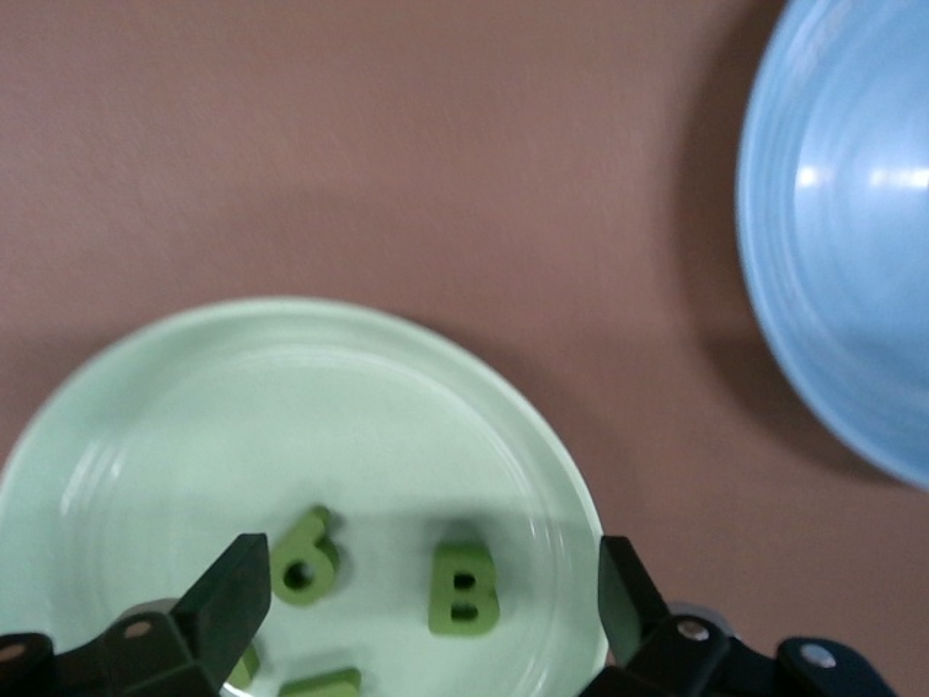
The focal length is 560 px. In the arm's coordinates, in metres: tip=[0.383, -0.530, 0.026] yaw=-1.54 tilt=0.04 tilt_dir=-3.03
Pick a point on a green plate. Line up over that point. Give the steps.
Green plate: at (217, 407)
Where the gripper would land: (439, 521)
Gap right in the image ≈ -0.073 m
Gap up in the image ≈ 0.043 m
Image right, in the arm's axes = (cos(yaw), sin(yaw)) = (cos(-1.54), sin(-1.54)) = (0.031, -1.000)
Image up, in the arm's axes = (-sin(yaw), cos(yaw)) = (1.000, 0.031)
Move = gap right * image right + gap up * image up = -0.073 * (0.031, -1.000) + 0.043 * (1.000, 0.031) = (0.041, 0.074) m
Goal = tip + move = (0.383, -0.530) + (0.041, 0.074) = (0.424, -0.456) m
Distance to move = sqrt(0.041^2 + 0.074^2) = 0.085 m
Already lined up (within 0.02 m)? 0.085 >= 0.02, so no
